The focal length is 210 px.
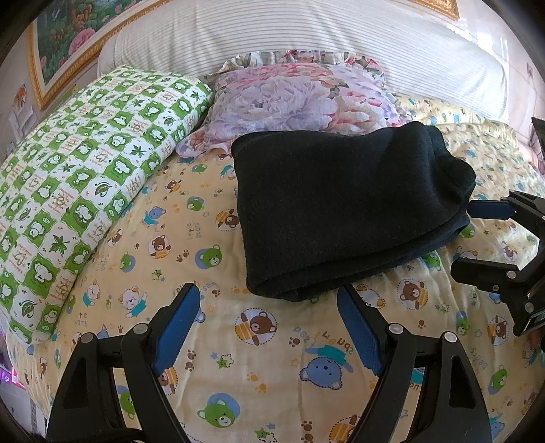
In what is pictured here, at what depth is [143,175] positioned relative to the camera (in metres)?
0.284

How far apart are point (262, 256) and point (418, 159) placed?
0.518 ft

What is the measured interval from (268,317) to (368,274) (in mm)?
83

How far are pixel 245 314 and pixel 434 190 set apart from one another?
18.8cm

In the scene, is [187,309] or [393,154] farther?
[393,154]

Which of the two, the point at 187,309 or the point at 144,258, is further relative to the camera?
the point at 144,258

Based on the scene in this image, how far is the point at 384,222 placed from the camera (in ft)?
0.418

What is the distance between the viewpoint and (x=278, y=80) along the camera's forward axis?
1.038ft

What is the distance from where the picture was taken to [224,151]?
311 mm

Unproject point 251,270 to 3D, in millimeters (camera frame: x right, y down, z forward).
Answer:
(-9, 24, 121)

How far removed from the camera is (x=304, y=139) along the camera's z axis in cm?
16.6

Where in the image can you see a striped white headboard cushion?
[306, 30]

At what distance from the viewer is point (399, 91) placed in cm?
37.2

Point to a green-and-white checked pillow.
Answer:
[78, 191]

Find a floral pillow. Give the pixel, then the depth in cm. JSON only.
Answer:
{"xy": [293, 99], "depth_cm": 30.3}

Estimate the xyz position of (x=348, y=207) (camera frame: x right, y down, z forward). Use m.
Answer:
(0.053, -0.015, 0.131)

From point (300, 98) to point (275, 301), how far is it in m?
0.315

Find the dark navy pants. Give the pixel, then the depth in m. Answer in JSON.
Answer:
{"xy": [340, 204], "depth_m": 0.132}

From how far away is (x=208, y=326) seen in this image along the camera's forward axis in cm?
14.6

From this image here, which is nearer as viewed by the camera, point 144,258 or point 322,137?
point 322,137

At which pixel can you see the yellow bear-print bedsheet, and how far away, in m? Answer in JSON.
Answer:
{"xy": [265, 347], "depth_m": 0.131}

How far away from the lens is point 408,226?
0.416ft
